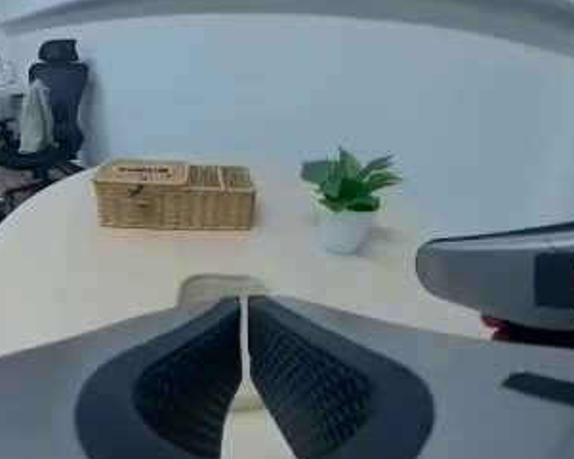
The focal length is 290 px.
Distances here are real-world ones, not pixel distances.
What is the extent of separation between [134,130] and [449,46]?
1.792m

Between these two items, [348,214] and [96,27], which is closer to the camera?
[348,214]

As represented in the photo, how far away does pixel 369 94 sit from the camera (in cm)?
108.6

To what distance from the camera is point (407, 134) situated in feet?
3.634

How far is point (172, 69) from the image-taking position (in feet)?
4.395

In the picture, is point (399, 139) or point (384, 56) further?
point (399, 139)

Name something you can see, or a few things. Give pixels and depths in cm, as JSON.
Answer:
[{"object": "container", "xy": [222, 288], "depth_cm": 37.2}]

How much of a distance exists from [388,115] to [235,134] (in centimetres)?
73.3

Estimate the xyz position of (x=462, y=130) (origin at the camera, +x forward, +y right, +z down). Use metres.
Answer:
(1.027, 0.699, -0.353)

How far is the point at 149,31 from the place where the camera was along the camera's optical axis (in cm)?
127.9

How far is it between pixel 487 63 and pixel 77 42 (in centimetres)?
256.5

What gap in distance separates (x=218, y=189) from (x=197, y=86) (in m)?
1.130

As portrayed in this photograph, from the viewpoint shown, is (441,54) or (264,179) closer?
(264,179)

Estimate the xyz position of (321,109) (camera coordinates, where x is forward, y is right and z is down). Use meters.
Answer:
(1.180, 0.160, -0.512)

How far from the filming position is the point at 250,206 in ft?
1.771

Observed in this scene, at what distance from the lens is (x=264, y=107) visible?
126.6 centimetres

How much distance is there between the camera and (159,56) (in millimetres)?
1335

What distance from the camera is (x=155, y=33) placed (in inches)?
50.18
